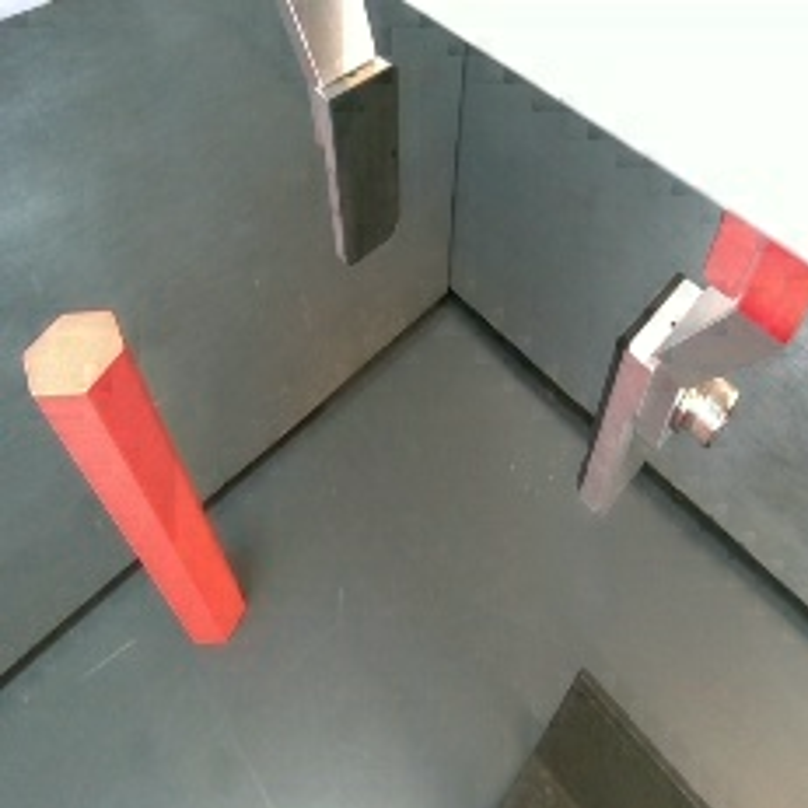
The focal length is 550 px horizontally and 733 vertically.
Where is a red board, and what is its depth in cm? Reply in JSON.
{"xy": [85, 379], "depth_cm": 17.7}
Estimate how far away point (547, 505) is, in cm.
33.4
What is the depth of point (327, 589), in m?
0.308
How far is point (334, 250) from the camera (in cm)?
36.2
